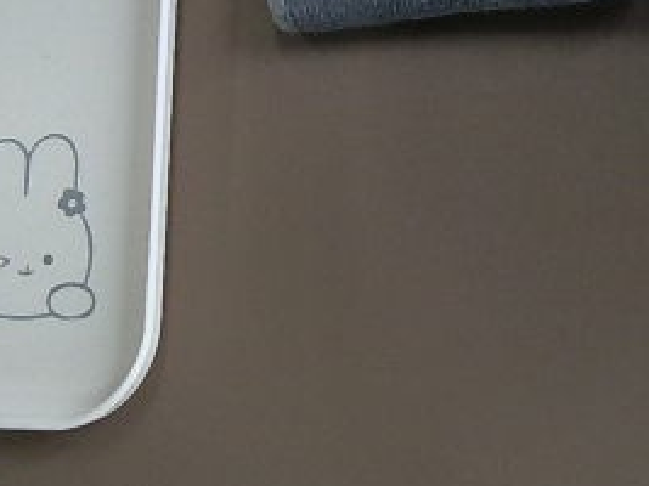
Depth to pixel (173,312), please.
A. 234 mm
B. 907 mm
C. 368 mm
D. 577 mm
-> C
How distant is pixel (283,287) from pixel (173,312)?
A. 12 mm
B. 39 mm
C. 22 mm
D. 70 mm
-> B
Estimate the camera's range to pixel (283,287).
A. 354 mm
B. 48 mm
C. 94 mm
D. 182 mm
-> A
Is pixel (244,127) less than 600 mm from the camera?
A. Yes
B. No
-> A
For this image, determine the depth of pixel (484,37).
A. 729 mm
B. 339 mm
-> B
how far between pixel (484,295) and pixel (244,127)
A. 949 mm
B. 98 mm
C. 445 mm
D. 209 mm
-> B
